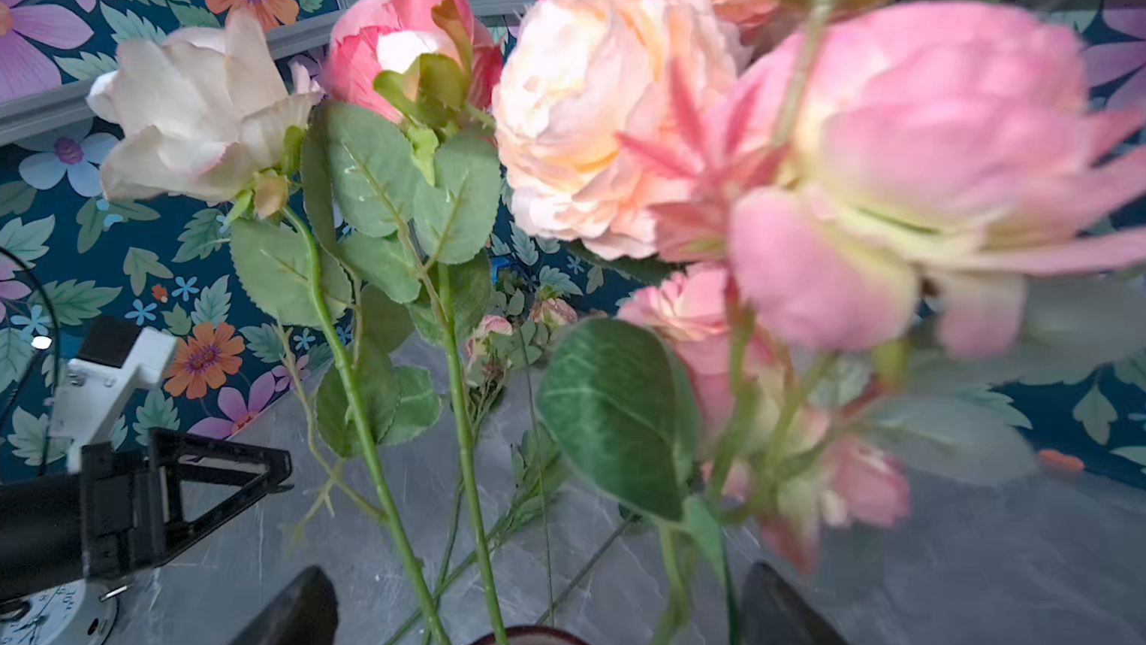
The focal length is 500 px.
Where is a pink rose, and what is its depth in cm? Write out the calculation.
Position in the image: (386, 31)
Edge pixels: (327, 60), (490, 34)
Size in the image = √((490 − 327)² + (60 − 34)²) = 165 px
True size ≈ 6.8 cm
Depth = focal length × true size ÷ size in the image = 500 × 6.8 ÷ 165 = 20.6 cm
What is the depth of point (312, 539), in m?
0.526
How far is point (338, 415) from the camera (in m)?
0.200
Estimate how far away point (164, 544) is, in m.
0.262
